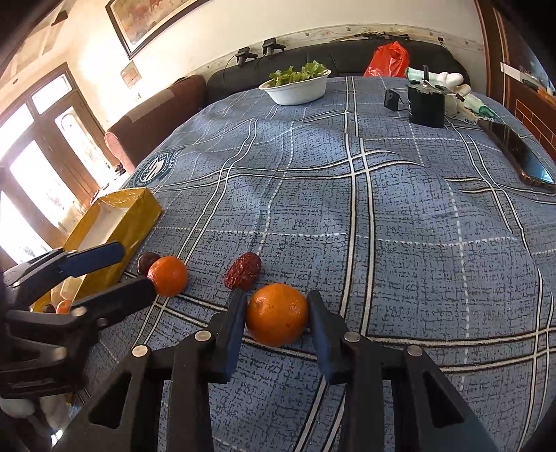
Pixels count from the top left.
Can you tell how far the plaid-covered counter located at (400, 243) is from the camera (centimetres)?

Estimated at 12.9 centimetres.

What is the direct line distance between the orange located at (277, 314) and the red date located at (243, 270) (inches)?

Estimated: 1.9 inches.

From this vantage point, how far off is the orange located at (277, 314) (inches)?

Depth: 3.9 inches.

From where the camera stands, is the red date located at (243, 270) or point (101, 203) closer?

Going with the red date located at (243, 270).

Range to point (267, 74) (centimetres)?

108.4 centimetres, roughly.

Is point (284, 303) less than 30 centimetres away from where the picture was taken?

Yes

